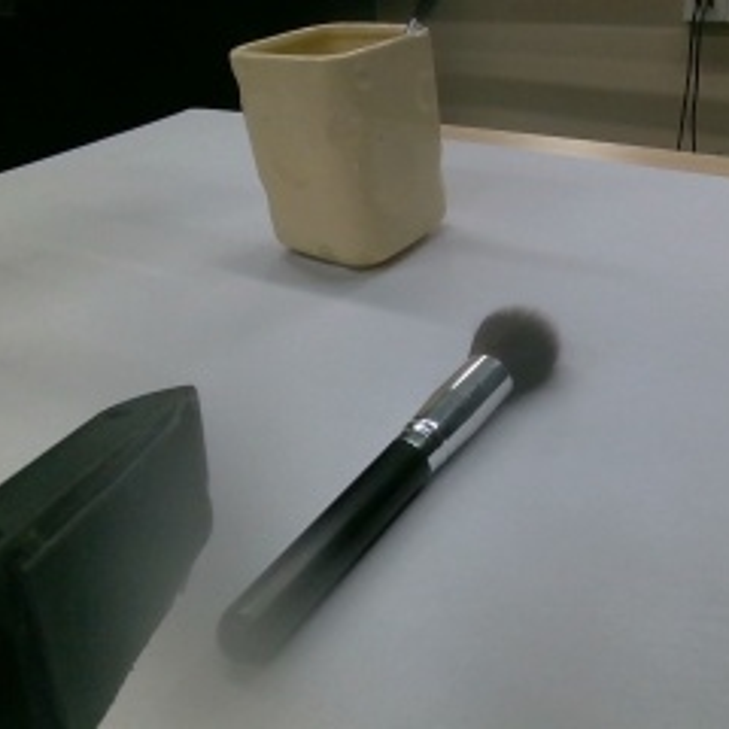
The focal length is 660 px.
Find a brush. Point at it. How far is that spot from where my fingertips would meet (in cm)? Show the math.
Where the fingertips would meet: at (519, 402), depth ≈ 11.2 cm
Brush: at (408, 454), depth ≈ 21.6 cm
Forward = object depth − fingertip depth = 21.6 − 11.2 = 10.4 cm
Right of the fingertips ≈ -2.8 cm
Down from the fingertips ≈ 2.3 cm
Straight-line distance = √(forward² + right² + down²) = √(10.4² + (-2.8)² + 2.3²) = 11.0 cm
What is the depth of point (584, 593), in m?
0.184
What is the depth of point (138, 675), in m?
0.175
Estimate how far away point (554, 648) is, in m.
0.172
